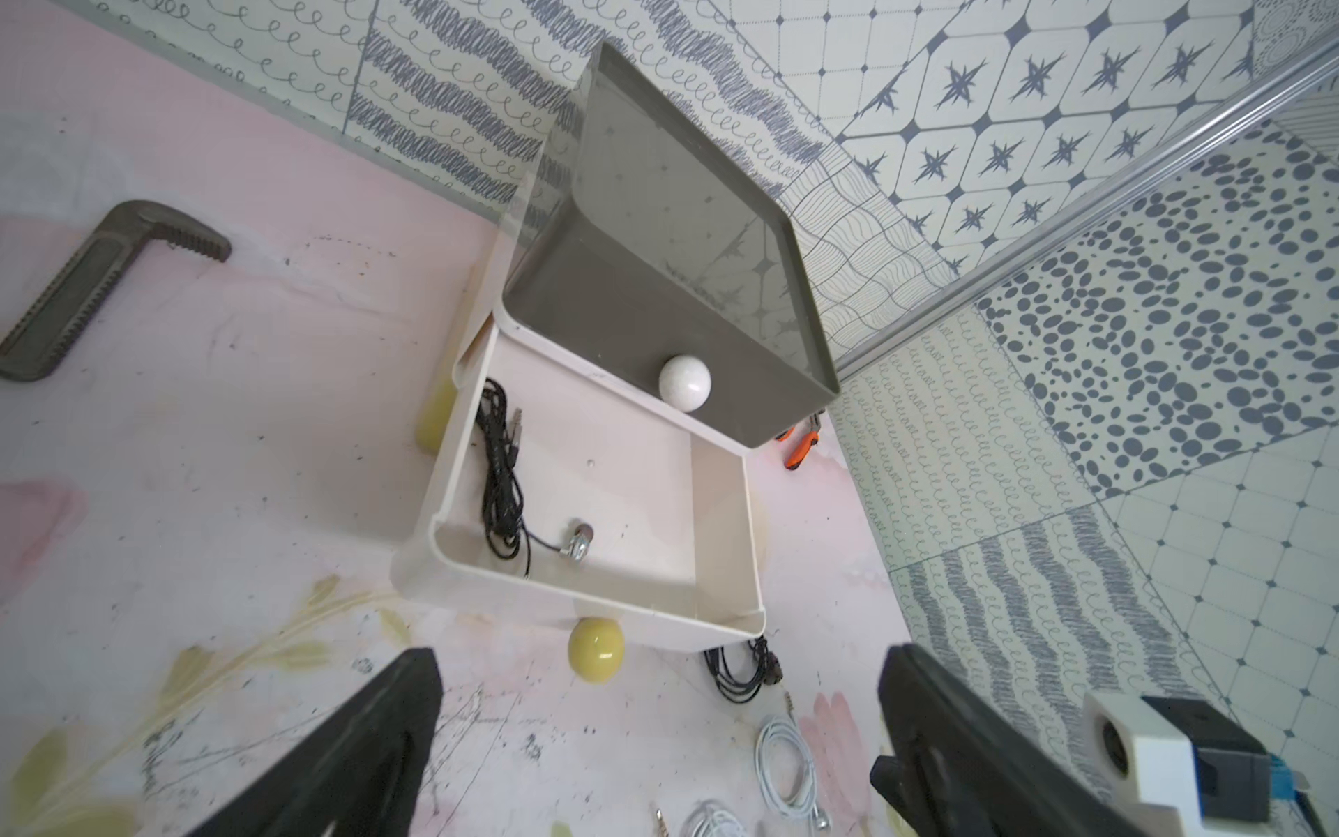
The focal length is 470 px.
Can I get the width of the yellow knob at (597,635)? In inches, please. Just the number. 1.1
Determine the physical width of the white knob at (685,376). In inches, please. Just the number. 1.1
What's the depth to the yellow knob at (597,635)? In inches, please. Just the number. 9.1
